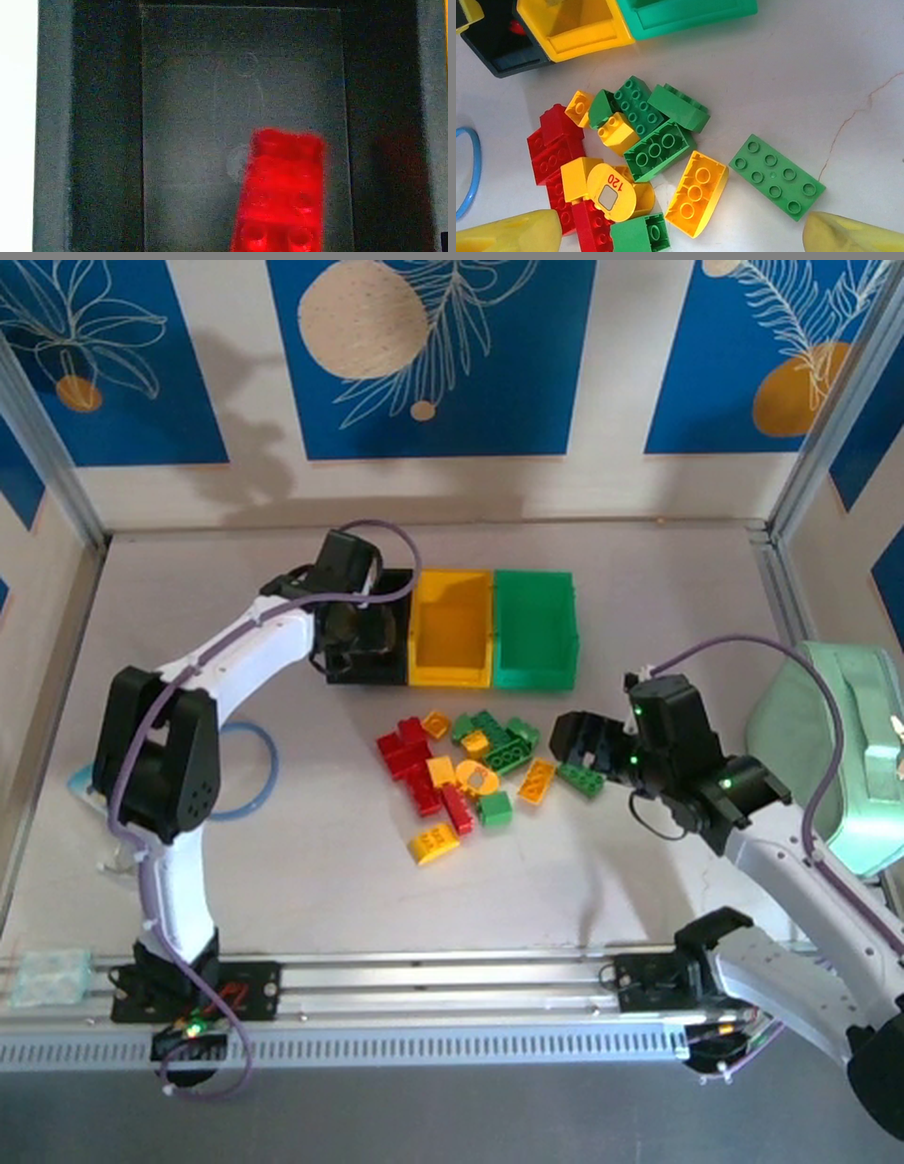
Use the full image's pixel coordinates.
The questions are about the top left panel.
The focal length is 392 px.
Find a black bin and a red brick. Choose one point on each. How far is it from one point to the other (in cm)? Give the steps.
Black bin: at (91, 143), depth ≈ 12.0 cm
Red brick: at (279, 202), depth ≈ 15.6 cm
Difference across the image ≈ 6.1 cm
Depth difference = 15.6 − 12.0 = 3.6 cm
Total distance = √(difference across the image² + depth difference²) = √(6.1² + 3.6²) = 7.1 cm
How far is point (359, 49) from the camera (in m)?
0.17
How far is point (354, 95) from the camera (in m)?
0.18
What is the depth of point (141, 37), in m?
0.18
